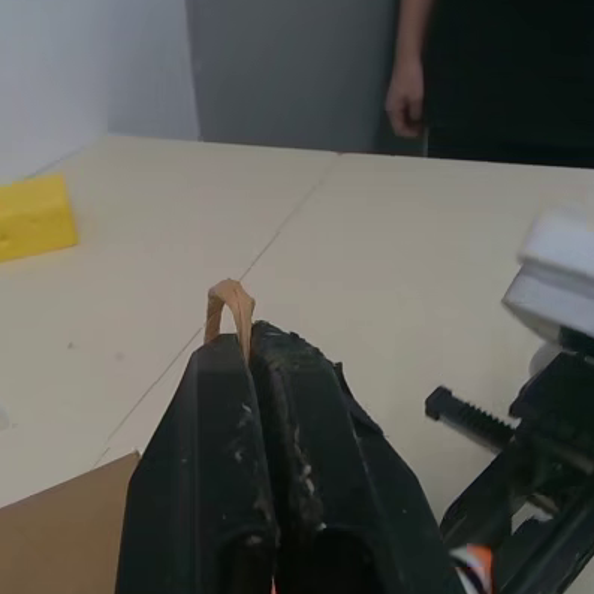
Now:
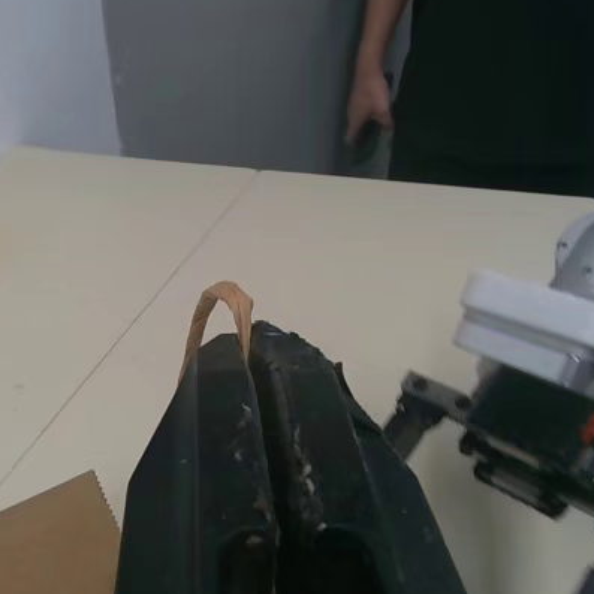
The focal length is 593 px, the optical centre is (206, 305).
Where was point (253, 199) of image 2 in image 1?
[338, 182]
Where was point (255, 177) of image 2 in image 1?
[339, 160]
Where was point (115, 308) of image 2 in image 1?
[205, 286]
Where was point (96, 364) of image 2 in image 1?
[189, 337]
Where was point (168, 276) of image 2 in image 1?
[255, 255]
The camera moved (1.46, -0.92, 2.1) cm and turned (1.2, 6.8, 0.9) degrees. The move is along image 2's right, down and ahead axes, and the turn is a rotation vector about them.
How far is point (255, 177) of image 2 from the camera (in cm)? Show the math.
In image 1: (339, 160)
Lens distortion: small
With the camera's turn undone = (339, 160) rotated by (-1.2, -6.8, -0.9) degrees = (264, 174)
Shift in x = 264 - 255 = 9 px, too small to triangulate
Estimated depth ~ 76.8 cm
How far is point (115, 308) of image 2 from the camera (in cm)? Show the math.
In image 1: (205, 286)
Lens distortion: small
With the camera's turn undone = (205, 286) rotated by (-1.2, -6.8, -0.9) degrees = (134, 299)
Shift in x = 134 - 115 = 19 px
Pixels from centre = 134 - 206 = -72 px
Depth = (focal length * move right - pixels from centre * move ahead) / shift = (593 * 1.46 - (-72) * 2.1) / 19 = (865.78 - (-151.2)) / 19 = 1016.98 / 19 = 53.5 cm
